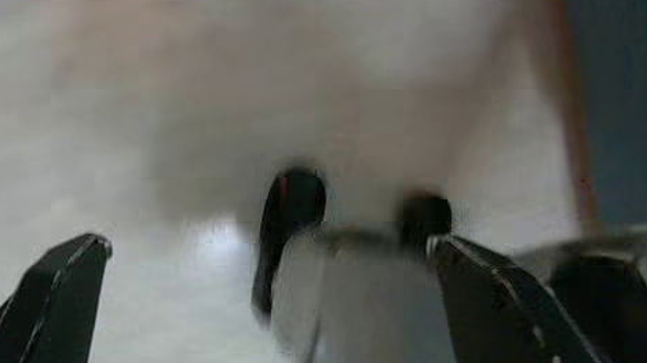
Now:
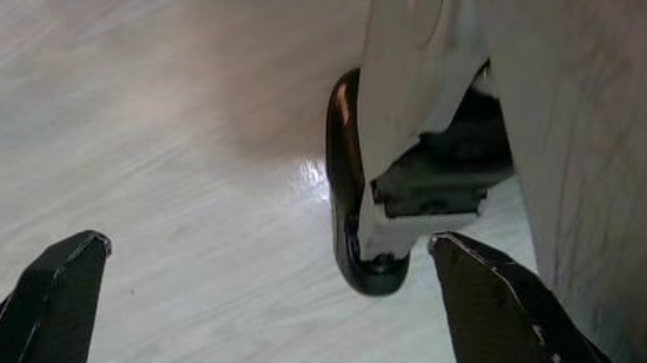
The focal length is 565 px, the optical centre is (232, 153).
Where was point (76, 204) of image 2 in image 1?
[14, 47]
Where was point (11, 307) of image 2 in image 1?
on the gripper
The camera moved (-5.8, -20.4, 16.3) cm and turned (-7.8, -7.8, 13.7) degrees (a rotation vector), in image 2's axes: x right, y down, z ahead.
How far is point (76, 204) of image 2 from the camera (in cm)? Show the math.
Match in image 1: (14, 47)
Lens distortion: small
With the camera's turn undone = (14, 47) rotated by (7.8, 7.8, -13.7) degrees = (66, 18)
Parallax in y = 18 − 204 = -186 px
Pixels from centre = 18 − 153 = -135 px
Depth = (focal length × move down − pixels from centre × move ahead) ÷ parallax = (565 × (-20.4) − (-135) × 16.3) ÷ (-186) = (-11526 − (-2200.5)) ÷ (-186) = -9325.5 ÷ (-186) = 50.1 cm
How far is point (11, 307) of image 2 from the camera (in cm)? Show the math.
Match in image 1: it moves with the camera, so can't triangulate
Depth ≈ 8.1 cm
